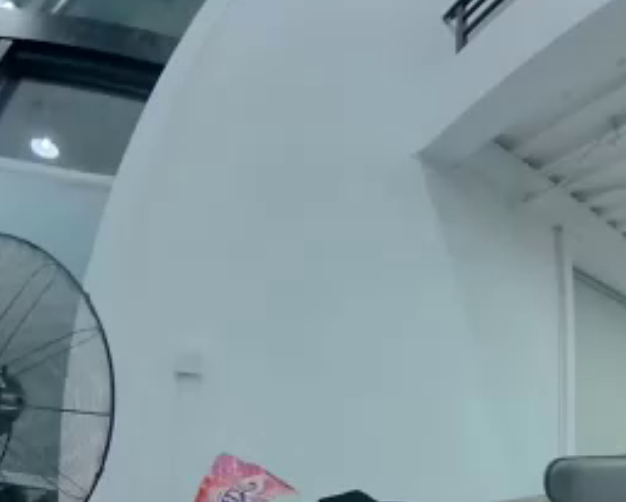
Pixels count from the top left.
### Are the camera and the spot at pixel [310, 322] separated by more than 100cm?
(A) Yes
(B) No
A

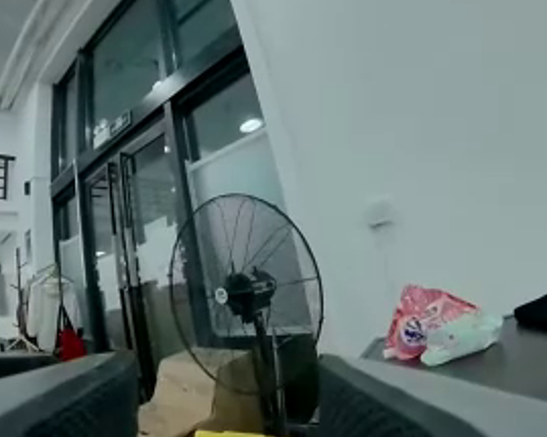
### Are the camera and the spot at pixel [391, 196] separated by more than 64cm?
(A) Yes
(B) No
A

